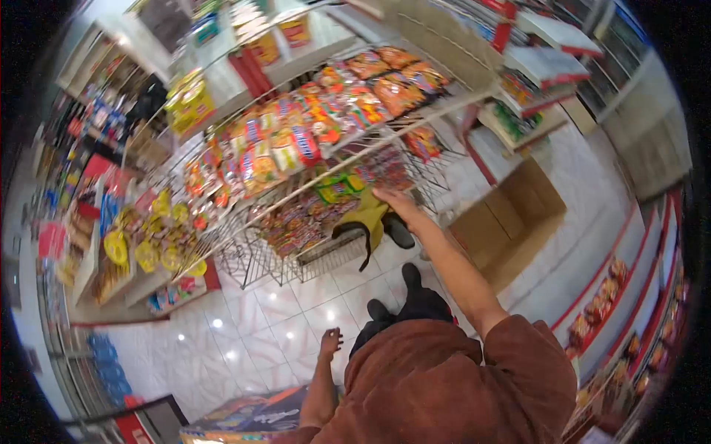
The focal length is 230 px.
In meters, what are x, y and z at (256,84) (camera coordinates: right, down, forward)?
(-0.267, -0.405, 0.514)

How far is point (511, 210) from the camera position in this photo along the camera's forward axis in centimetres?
78.3

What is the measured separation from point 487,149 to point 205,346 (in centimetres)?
291.6

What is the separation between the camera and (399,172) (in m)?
1.032

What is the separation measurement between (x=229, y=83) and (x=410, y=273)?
52.45 inches

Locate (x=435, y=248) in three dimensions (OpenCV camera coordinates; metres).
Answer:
(0.182, 0.047, 0.469)

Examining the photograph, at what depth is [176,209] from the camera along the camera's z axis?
589 millimetres

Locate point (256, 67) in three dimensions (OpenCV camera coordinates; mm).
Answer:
(-258, -436, 470)

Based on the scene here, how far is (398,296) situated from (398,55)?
127.0 centimetres

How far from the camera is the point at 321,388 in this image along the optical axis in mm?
460

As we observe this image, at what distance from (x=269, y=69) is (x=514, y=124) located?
1294 millimetres

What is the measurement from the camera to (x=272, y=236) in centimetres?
105.2

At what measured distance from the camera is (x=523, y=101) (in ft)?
2.646

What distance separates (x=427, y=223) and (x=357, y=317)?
1.101 metres

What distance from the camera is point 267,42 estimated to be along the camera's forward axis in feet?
1.419

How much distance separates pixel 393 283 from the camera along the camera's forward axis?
139.0 cm

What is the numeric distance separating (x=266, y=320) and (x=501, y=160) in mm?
2098

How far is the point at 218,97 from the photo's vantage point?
1.649ft
